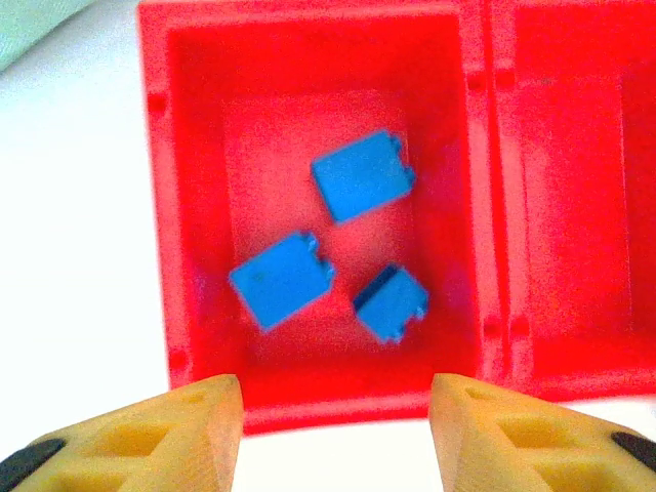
With the camera turning rightward, would whatever is at the centre of the current view leave the shot later or earlier than the red tray @ (428, 77)? Answer: earlier
Scanning this photo from top to bottom, which do you reach first, the blue block @ (361, 176) or the blue lego @ (395, 297)? Answer: the blue block
Rotate this image 180 degrees: would the blue lego @ (395, 297) then appear lower than the blue block @ (361, 176)? Answer: no
